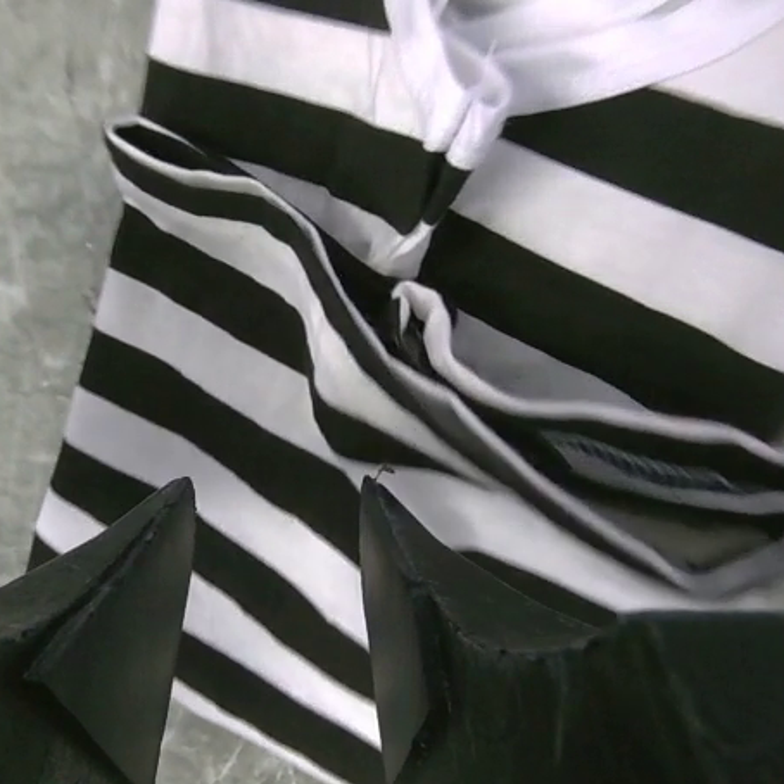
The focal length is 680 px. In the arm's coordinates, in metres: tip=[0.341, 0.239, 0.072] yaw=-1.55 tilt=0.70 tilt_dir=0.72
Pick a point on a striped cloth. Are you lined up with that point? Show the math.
Striped cloth: at (501, 254)
Where the gripper would land if it went straight down: (334, 448)
Gap right in the picture: about 0.033 m
Gap up in the picture: about 0.048 m
Picture right, in the arm's axes = (cos(yaw), sin(yaw)) = (cos(-1.55), sin(-1.55)) = (0.021, -1.000)
Picture up, in the arm's axes = (-sin(yaw), cos(yaw)) = (1.000, 0.021)
Move = gap right * picture right + gap up * picture up = 0.033 * (0.021, -1.000) + 0.048 * (1.000, 0.021) = (0.049, -0.032) m
Goal = tip + move = (0.341, 0.239) + (0.049, -0.032) = (0.390, 0.207) m
Length of the move = sqrt(0.049^2 + (-0.032)^2) = 0.059 m
Lined up (within 0.02 m)? 0.059 >= 0.02, so no
